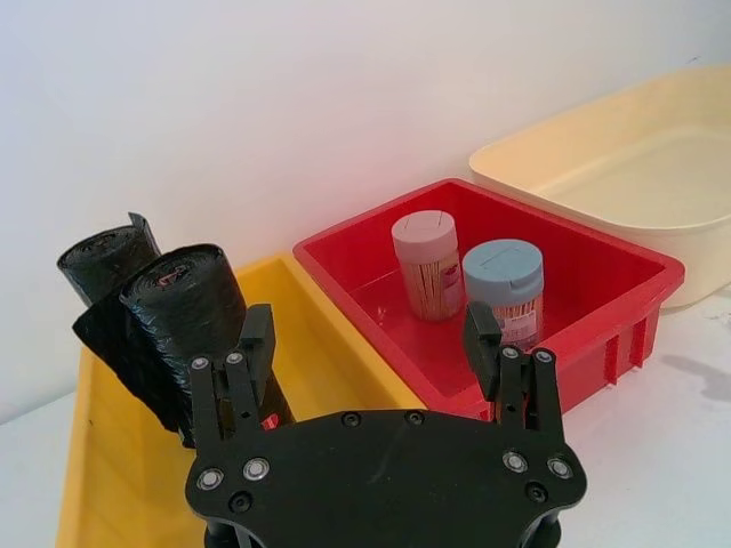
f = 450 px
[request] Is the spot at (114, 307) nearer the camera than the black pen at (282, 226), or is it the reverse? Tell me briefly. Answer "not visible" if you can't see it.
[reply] not visible
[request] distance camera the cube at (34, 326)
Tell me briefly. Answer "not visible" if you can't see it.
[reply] not visible
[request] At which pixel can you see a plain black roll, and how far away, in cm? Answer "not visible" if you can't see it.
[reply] (102, 259), 24.9 centimetres
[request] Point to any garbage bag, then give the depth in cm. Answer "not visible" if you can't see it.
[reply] (182, 307), 19.2 centimetres
